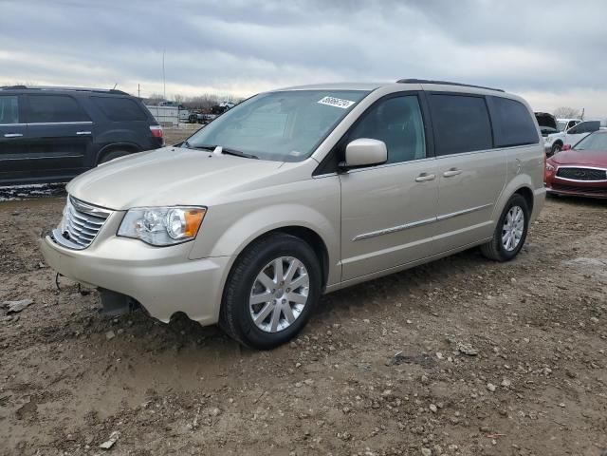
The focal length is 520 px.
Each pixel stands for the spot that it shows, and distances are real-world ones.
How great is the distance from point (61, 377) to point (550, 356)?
3124 mm

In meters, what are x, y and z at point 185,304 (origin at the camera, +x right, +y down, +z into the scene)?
(-0.67, 0.43, 2.98)

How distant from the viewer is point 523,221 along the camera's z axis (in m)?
5.61

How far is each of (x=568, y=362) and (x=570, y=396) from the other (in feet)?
1.51

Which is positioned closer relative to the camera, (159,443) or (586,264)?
(159,443)

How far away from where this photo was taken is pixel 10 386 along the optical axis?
301 cm

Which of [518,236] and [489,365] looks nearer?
[489,365]

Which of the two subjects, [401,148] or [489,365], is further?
[401,148]

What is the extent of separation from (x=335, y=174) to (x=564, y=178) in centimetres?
769

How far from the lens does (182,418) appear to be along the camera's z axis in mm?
2756

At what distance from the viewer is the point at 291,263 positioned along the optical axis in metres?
3.36

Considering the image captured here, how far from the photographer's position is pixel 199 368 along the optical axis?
323cm

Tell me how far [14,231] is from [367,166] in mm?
4611

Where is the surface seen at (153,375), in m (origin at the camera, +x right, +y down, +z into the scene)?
(-0.90, 0.88, 3.15)

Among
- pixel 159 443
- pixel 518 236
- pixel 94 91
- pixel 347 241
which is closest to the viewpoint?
pixel 159 443

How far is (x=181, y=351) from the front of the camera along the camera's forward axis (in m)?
3.41

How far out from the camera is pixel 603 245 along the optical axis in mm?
6473

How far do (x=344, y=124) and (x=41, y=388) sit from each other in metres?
2.52

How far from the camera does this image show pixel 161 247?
9.55ft

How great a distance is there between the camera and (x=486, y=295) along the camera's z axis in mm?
4574

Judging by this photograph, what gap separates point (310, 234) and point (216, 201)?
779 mm

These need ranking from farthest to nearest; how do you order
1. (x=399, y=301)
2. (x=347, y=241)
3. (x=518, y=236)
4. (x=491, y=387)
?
(x=518, y=236), (x=399, y=301), (x=347, y=241), (x=491, y=387)

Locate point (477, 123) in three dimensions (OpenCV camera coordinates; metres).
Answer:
(1.63, -0.98, 4.91)
